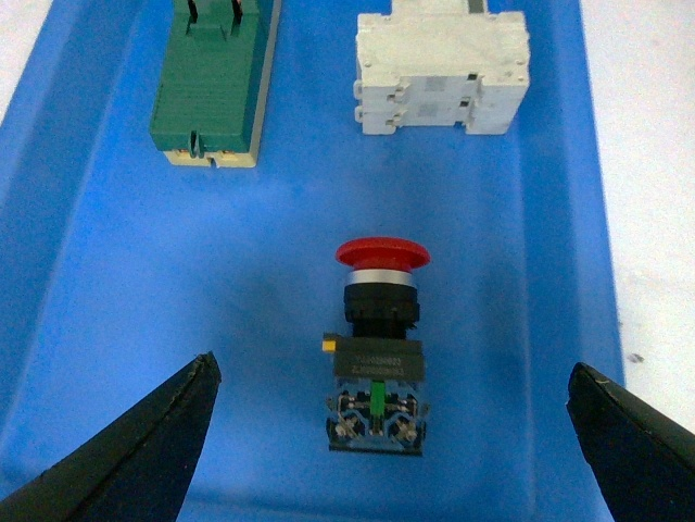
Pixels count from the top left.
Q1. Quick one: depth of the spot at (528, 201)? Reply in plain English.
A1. Along the camera's viewing axis, the spot at (528, 201) is 20 cm out.

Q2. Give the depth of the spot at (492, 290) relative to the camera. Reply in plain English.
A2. From where the picture was taken, the spot at (492, 290) is about 19 cm away.

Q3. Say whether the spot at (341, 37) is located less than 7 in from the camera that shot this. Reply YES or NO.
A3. NO

